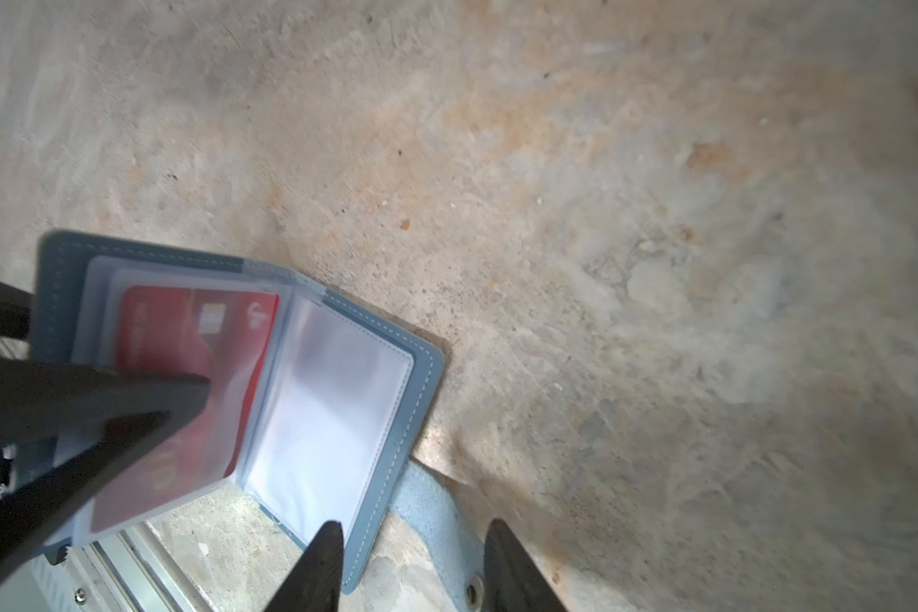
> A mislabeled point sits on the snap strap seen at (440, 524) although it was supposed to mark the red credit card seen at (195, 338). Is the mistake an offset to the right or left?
right
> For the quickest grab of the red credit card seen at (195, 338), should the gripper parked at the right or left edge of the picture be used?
left
